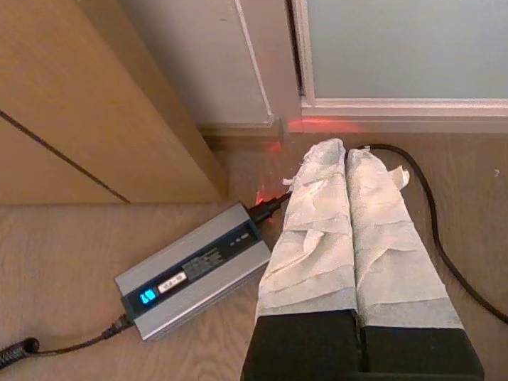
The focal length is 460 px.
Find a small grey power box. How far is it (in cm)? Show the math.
Pixel: (192, 273)
Endpoints: (127, 314), (259, 232)
Size in pixels = √((259 - 127)² + (314 - 232)²) = 155 px
Real size ≈ 22.1 cm
Distance from the camera = focal length × real size / size in pixels = 460 × 22.1 / 155 = 65.6 cm
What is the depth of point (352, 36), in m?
0.576
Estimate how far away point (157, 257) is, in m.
0.683
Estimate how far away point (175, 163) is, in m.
0.588
